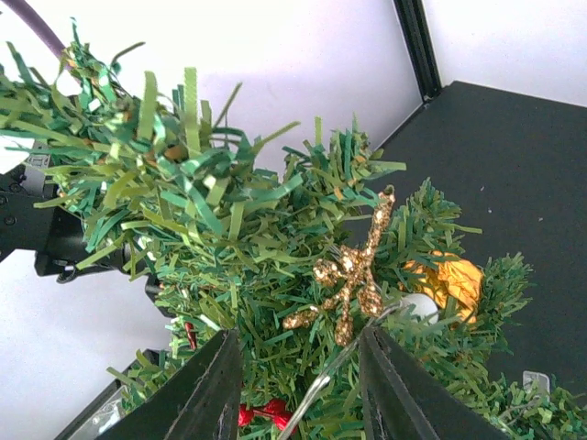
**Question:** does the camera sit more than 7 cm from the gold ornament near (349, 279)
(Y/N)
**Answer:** Y

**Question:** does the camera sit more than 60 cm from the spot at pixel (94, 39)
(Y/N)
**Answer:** N

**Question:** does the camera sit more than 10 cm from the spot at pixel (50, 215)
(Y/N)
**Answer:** Y

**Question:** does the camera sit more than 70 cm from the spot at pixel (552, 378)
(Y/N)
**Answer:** N

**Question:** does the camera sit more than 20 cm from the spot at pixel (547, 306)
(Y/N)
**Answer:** Y

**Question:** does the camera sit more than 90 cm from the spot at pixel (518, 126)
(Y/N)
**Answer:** N

